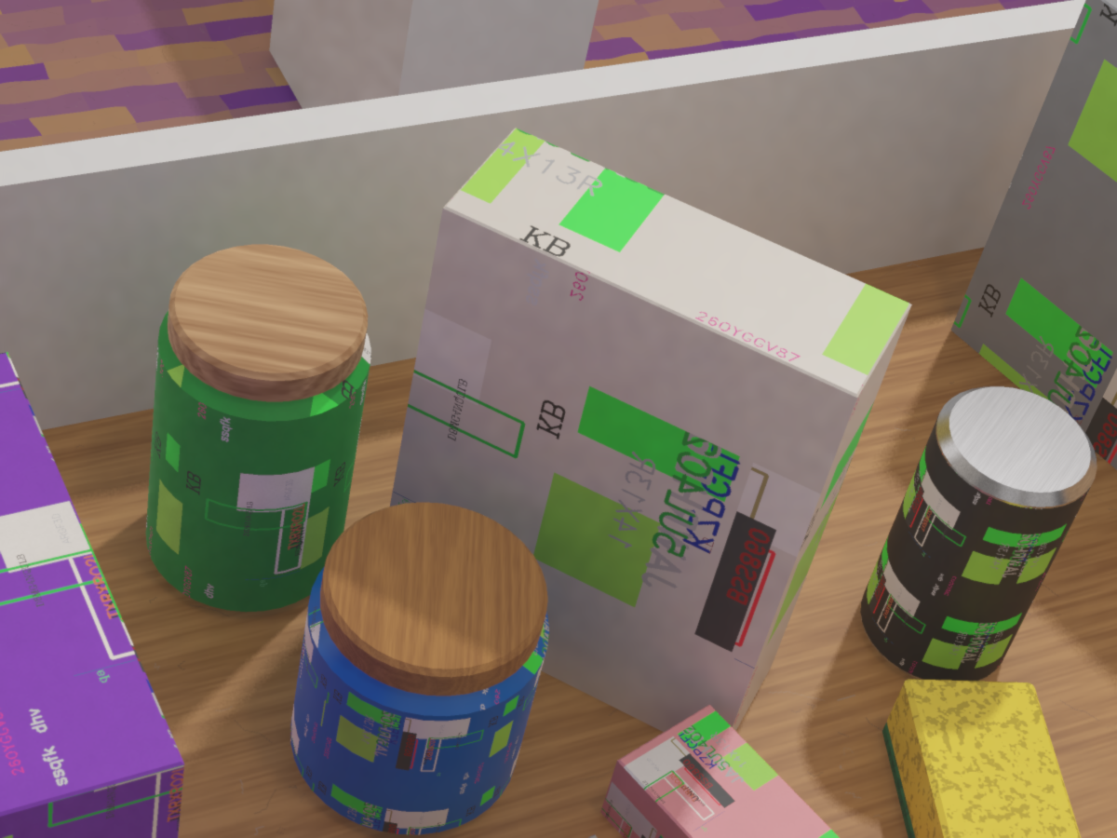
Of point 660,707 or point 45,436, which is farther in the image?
point 45,436

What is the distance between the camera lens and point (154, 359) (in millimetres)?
957

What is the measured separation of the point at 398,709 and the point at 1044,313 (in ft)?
1.394

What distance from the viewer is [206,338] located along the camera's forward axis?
818 millimetres

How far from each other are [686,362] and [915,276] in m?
0.391

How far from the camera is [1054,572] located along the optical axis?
3.295 feet

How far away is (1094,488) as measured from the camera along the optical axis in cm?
104.8

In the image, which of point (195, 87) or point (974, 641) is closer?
point (974, 641)

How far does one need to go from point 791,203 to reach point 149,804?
0.560 meters

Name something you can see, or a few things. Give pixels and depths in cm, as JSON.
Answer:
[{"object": "box", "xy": [640, 418], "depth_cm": 80.0}, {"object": "jar", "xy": [419, 668], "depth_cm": 77.6}]

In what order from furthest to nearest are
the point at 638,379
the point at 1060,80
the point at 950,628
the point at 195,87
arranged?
the point at 195,87, the point at 1060,80, the point at 950,628, the point at 638,379

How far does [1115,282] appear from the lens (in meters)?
1.016

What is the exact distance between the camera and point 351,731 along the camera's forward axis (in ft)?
2.639

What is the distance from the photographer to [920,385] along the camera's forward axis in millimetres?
1077

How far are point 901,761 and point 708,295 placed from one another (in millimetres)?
236

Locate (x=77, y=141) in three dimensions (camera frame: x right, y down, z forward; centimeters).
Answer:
(-19.1, -11.0, 87.9)

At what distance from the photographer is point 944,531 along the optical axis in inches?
34.87

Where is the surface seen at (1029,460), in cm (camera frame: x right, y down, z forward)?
(18.6, 1.6, 87.3)
